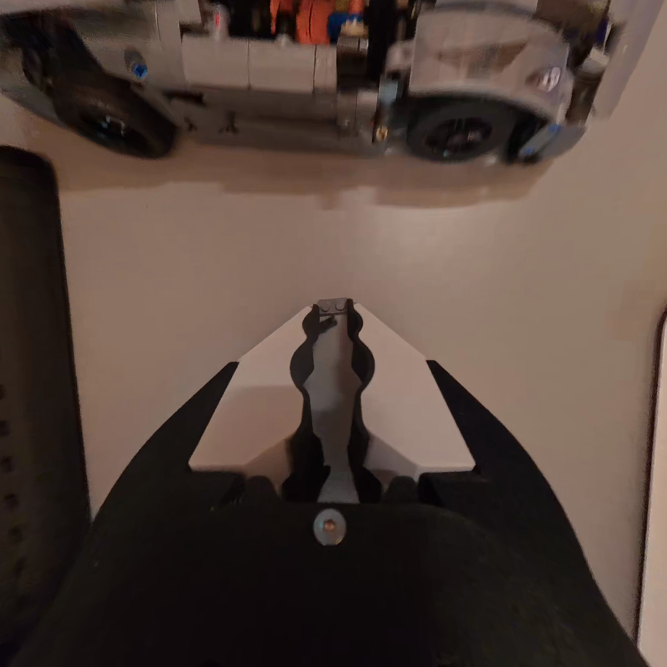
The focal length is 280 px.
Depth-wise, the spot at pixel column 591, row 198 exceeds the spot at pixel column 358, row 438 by 64 mm.
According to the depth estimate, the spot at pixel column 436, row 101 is 108 mm from the camera.
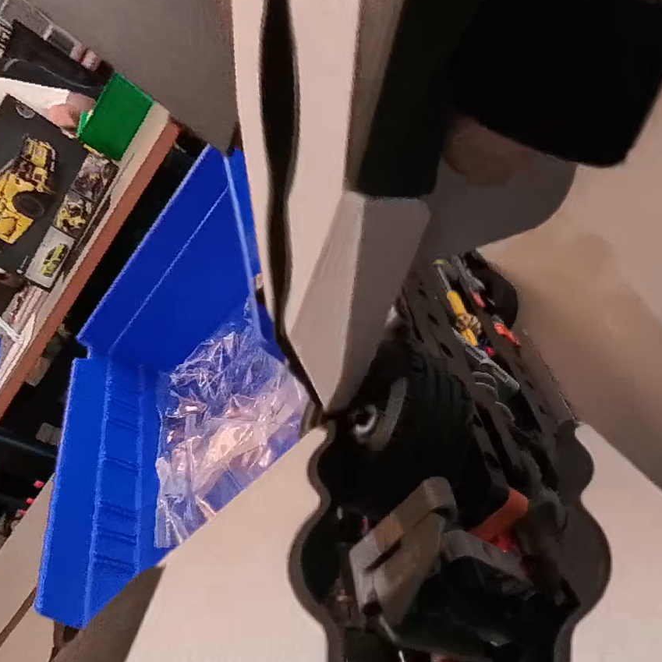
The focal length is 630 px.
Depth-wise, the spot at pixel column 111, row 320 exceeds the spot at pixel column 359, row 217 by 469 mm.
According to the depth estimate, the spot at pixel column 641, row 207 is 293 mm from the camera.
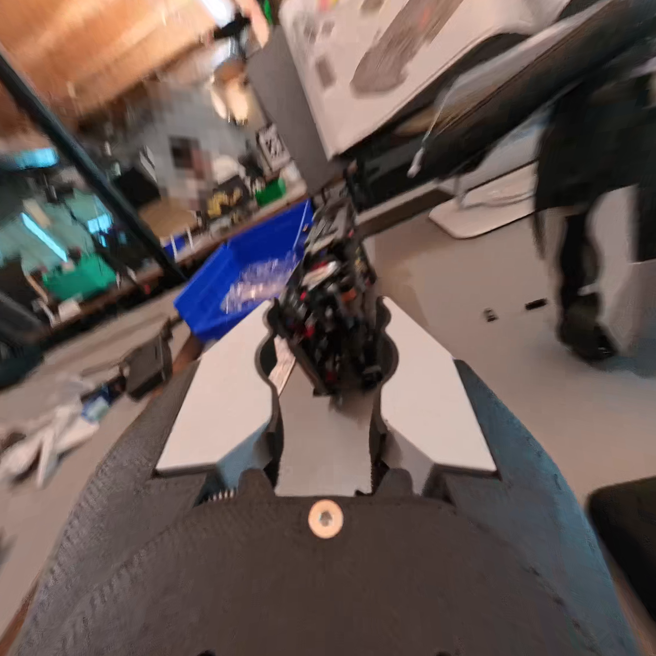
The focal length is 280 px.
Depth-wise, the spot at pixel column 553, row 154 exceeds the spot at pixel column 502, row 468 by 124 mm.
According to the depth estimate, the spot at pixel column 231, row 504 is 51 mm from the camera.
